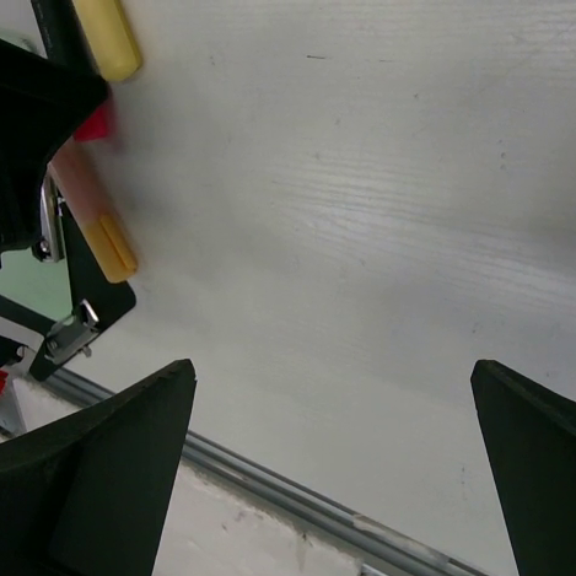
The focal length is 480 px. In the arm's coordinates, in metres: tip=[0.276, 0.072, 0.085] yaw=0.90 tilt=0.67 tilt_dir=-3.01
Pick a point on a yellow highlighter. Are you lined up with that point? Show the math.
Yellow highlighter: at (112, 42)
Spot straight below the gripper: (437, 275)
Error right in the picture ~ -0.178 m
Error up in the picture ~ 0.107 m
Picture right, in the arm's axes = (cos(yaw), sin(yaw)) = (cos(0.90), sin(0.90)) = (0.622, 0.783)
Picture up, in the arm's axes = (-sin(yaw), cos(yaw)) = (-0.783, 0.622)
Move = error right * picture right + error up * picture up = -0.178 * (0.622, 0.783) + 0.107 * (-0.783, 0.622) = (-0.194, -0.073) m
Target = tip + move = (0.276, 0.072) + (-0.194, -0.073) = (0.082, -0.001) m
Distance to move = sqrt((-0.194)**2 + (-0.073)**2) = 0.207 m
Lined up (within 0.02 m)? 0.207 >= 0.02, so no
